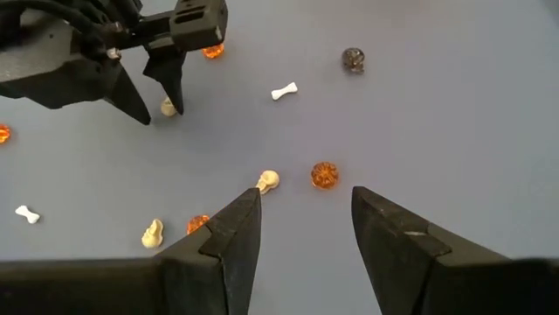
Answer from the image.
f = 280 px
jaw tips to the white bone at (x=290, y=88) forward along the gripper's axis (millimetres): 179
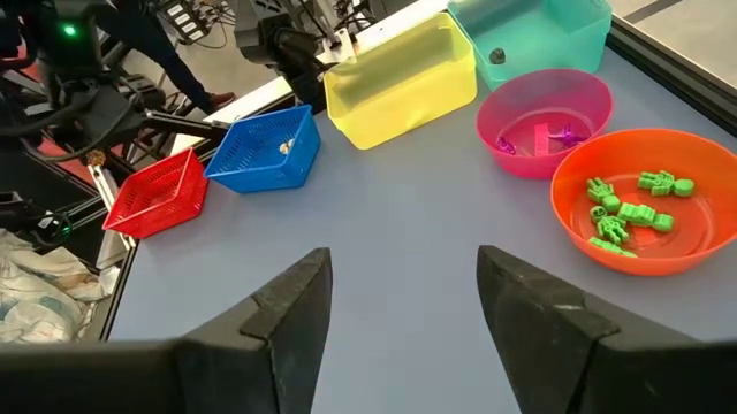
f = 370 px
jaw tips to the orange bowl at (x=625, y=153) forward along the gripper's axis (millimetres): 206
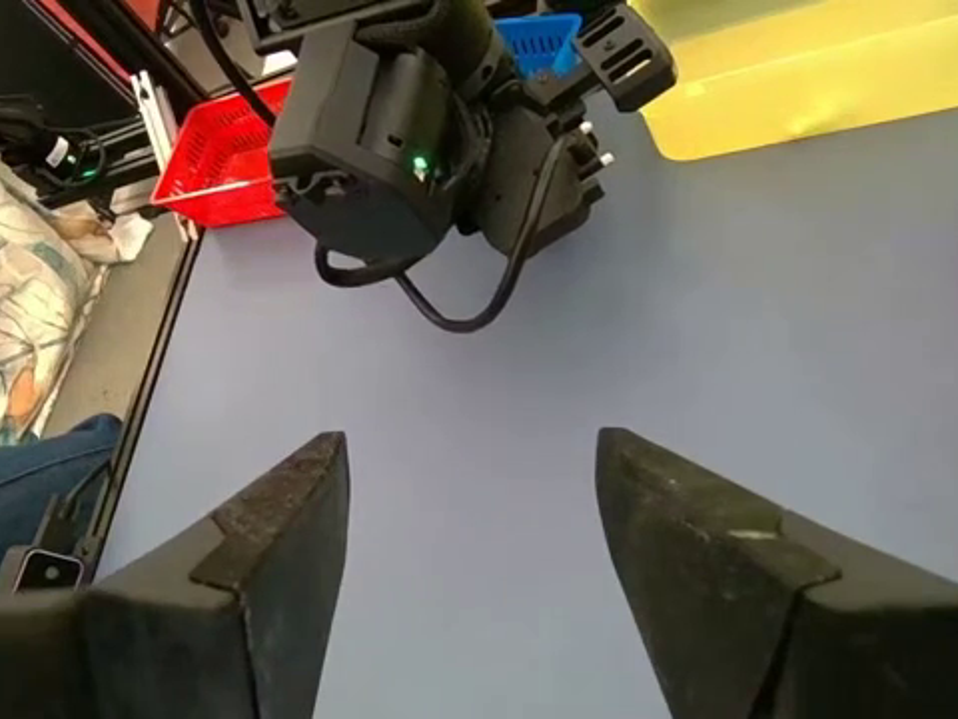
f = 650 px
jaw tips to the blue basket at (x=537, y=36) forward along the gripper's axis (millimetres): 400
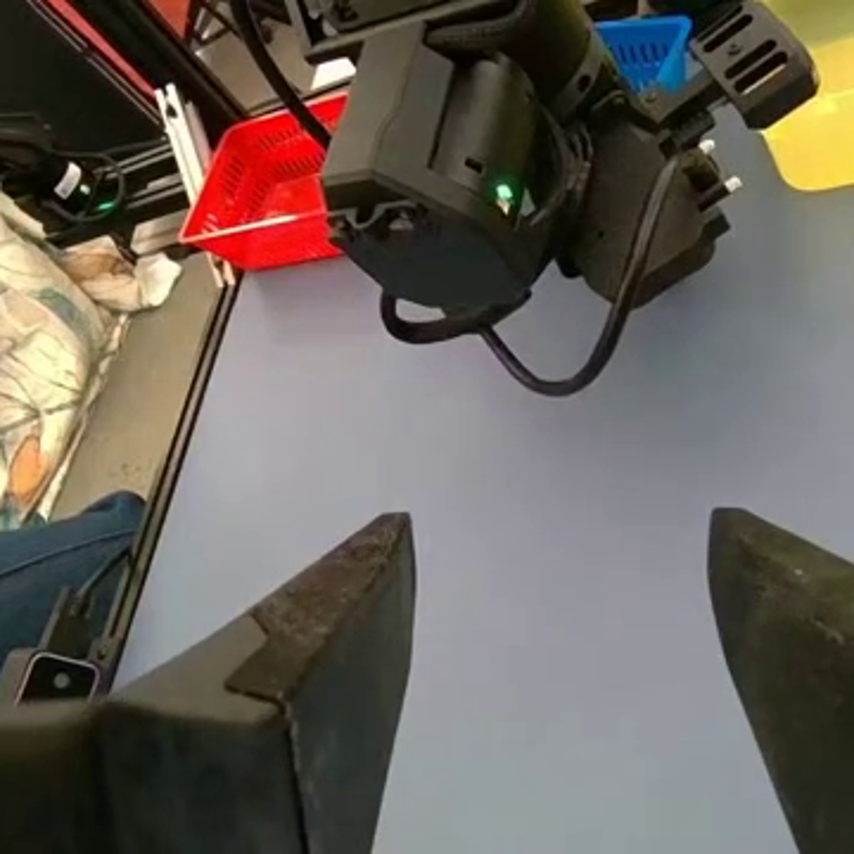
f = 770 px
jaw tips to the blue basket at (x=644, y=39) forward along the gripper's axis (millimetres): 394
